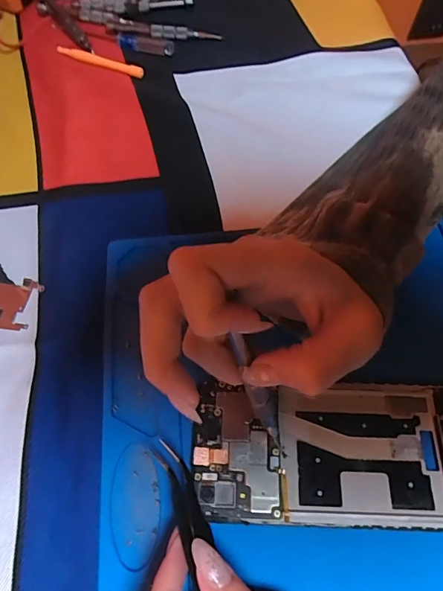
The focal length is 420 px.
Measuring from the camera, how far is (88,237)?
28.0 centimetres

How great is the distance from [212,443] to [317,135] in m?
0.246

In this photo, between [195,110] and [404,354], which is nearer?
[404,354]

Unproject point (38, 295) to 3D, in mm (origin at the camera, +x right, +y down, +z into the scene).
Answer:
(-116, 0, 269)

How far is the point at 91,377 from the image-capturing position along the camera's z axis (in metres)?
0.244

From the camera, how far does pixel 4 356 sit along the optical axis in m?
0.248

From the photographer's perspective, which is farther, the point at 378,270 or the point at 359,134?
the point at 359,134

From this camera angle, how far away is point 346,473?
216 millimetres

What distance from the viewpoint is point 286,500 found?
209mm

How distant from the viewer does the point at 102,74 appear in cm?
35.9

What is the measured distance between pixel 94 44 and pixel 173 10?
83 millimetres

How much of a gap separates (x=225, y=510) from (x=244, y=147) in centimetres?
25.1

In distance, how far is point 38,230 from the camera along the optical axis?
0.289 meters

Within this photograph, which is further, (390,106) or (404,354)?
(390,106)

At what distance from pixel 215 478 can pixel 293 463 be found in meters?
0.041

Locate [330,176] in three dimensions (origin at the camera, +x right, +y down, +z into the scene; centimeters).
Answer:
(7.5, -8.2, 29.0)

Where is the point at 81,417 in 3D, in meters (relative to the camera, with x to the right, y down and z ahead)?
(-0.078, 0.067, 0.234)

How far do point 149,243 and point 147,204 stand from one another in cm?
3.5

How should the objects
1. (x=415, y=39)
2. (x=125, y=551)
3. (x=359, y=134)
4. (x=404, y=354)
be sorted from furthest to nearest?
(x=415, y=39), (x=359, y=134), (x=404, y=354), (x=125, y=551)

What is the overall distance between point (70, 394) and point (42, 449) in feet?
0.103

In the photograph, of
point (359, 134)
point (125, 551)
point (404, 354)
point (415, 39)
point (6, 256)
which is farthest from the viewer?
point (415, 39)

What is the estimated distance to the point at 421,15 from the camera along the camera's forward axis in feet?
2.752

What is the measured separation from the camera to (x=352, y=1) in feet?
1.313
